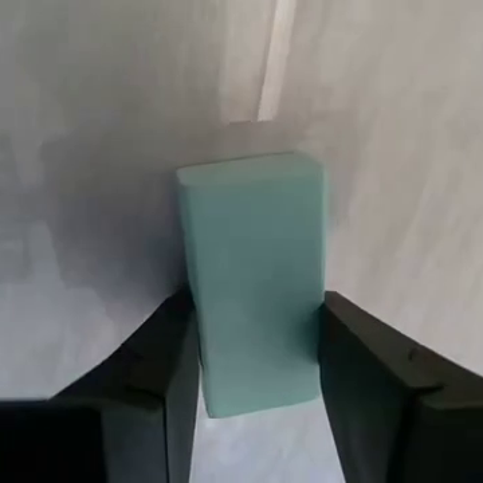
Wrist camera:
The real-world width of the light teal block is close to 27 mm.
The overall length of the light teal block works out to 58 mm.
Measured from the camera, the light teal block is 85 mm away.
